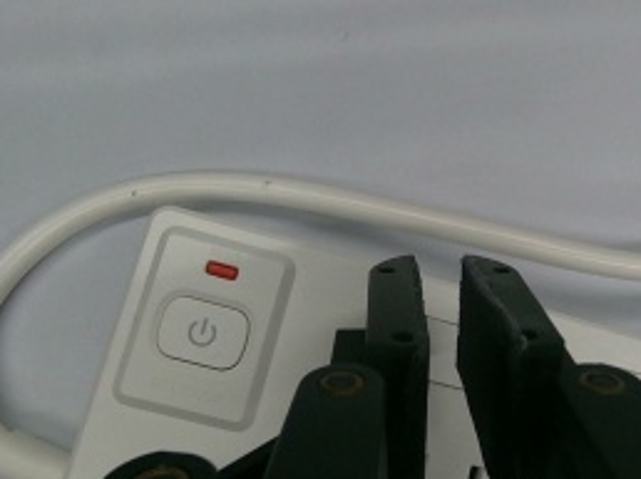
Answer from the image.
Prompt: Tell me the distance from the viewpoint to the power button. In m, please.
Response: Looking through the camera, the power button is about 0.112 metres away.

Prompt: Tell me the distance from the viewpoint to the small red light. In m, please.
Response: Looking through the camera, the small red light is about 0.114 metres away.

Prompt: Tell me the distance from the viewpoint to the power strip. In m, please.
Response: Looking through the camera, the power strip is about 0.114 metres away.

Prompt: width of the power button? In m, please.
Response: To fit around the power button, the fingers should spread 0.018 metres.

